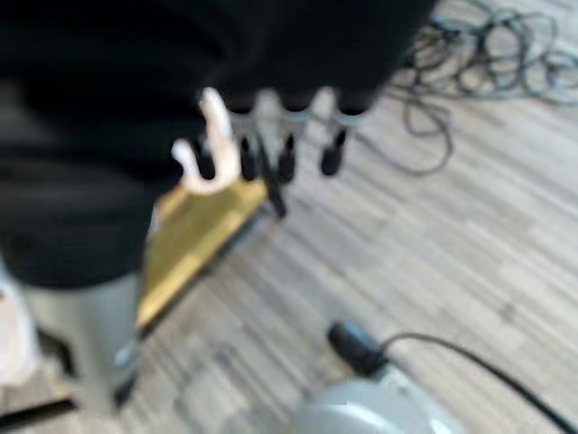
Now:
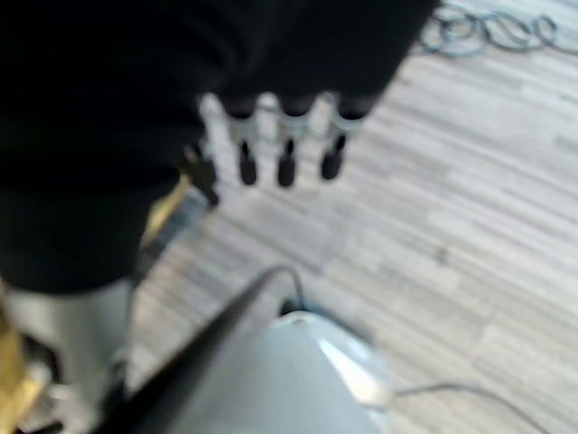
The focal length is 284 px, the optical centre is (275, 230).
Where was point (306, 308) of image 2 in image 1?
[355, 335]
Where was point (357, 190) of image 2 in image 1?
[427, 227]
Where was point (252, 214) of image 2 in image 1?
[316, 232]
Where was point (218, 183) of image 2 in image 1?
[286, 195]
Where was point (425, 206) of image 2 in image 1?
[499, 257]
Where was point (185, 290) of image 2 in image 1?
[243, 291]
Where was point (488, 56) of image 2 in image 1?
out of view
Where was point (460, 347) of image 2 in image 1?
[509, 410]
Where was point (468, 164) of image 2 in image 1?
[553, 221]
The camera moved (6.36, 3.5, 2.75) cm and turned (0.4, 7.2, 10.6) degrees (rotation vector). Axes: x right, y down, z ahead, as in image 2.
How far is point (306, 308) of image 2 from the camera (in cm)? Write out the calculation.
Same point in image 1: (355, 335)
Lens distortion: small
Without the rotation = (355, 335) rotated by (-0.4, -7.2, -10.6) degrees = (335, 321)
Parallax in x = 335 − 306 = 29 px
Pixels from centre = 335 − 275 = 60 px
Depth = (focal length × move right − pixels from centre × move ahead) ÷ parallax = (284 × 6.36 − 60 × 2.75) ÷ 29 = (1806.24 − 165) ÷ 29 = 1641.24 ÷ 29 = 56.6 cm
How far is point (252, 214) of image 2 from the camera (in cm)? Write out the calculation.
Same point in image 1: (316, 232)
Lens distortion: small
Without the rotation = (316, 232) rotated by (-0.4, -7.2, -10.6) degrees = (280, 230)
Parallax in x = 280 − 252 = 28 px
Pixels from centre = 280 − 275 = 5 px
Depth = (focal length × move right − pixels from centre × move ahead) ÷ parallax = (284 × 6.36 − 5 × 2.75) ÷ 28 = (1806.24 − 13.75) ÷ 28 = 1792.49 ÷ 28 = 64.0 cm
